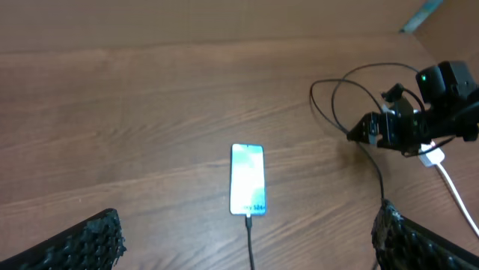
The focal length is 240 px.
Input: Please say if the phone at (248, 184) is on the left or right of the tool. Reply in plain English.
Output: Right, as far as I can tell.
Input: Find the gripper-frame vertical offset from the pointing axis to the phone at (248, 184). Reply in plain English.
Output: It's 252 mm down in the gripper's frame.
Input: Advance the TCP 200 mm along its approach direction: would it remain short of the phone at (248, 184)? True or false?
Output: True
